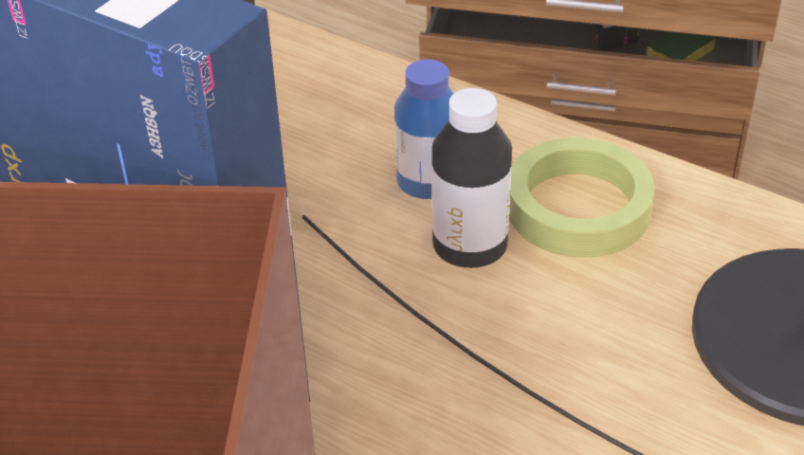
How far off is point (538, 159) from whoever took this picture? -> ~90.9 cm
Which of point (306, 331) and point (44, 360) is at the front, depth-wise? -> point (44, 360)
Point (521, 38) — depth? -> ~228.0 cm
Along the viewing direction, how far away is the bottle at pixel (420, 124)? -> ~87.2 cm
